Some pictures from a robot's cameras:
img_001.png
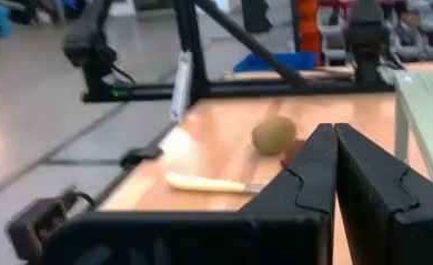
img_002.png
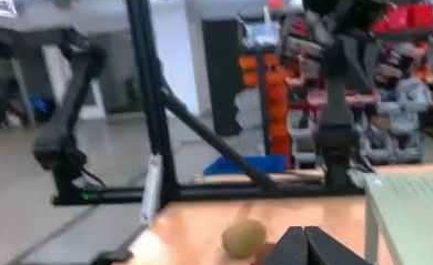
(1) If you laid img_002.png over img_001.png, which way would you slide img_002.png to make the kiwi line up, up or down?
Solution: up
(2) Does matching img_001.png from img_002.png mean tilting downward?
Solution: yes
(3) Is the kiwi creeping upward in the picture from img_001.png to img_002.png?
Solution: no
